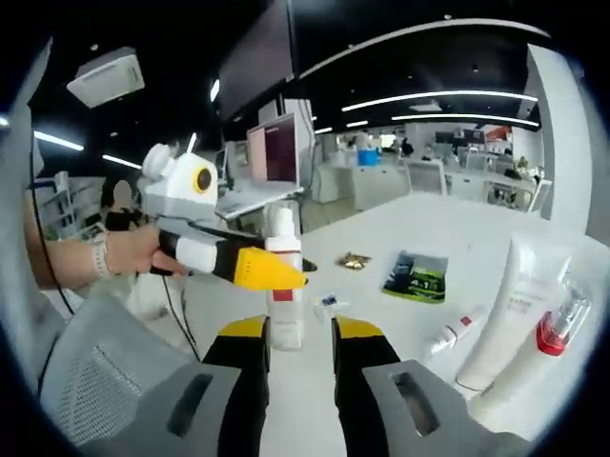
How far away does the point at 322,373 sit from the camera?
198 mm

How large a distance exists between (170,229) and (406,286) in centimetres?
36.2

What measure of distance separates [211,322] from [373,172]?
2.71m

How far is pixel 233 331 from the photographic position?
0.09 metres

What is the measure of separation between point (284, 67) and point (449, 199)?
0.93 m

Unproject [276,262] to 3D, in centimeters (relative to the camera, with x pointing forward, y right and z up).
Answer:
(13.5, -1.7, -2.2)

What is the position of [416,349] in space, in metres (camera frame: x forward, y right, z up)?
(0.196, 0.150, -0.157)

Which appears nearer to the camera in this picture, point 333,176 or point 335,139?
point 333,176

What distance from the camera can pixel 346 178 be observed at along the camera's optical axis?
3.57m

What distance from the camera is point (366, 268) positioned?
402mm

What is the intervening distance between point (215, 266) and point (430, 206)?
883mm

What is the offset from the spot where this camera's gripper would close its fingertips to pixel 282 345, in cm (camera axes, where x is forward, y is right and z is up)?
(0.9, -2.6, -3.4)

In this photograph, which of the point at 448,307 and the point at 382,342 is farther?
the point at 448,307

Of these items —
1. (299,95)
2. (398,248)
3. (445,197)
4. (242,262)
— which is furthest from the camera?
(299,95)

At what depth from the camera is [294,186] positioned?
616 millimetres

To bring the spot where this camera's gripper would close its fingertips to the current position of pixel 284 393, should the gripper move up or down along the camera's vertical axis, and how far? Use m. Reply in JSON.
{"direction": "down", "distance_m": 0.134}

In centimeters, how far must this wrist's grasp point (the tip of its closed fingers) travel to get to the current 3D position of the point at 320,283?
26.0

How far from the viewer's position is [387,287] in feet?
1.09

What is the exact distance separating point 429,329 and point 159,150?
39.9cm

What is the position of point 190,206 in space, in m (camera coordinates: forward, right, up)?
(0.173, -0.107, 0.023)

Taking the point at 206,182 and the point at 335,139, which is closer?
the point at 206,182

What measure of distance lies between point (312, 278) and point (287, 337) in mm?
266

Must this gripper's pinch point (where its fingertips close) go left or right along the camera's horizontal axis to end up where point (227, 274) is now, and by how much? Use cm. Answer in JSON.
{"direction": "left", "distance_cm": 6.5}

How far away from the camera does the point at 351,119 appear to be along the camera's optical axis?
14.729ft

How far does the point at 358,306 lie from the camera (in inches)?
12.00

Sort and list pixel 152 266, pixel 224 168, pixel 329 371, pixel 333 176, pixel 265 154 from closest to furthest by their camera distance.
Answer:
pixel 152 266
pixel 329 371
pixel 265 154
pixel 224 168
pixel 333 176

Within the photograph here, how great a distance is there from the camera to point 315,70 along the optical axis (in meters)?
2.98
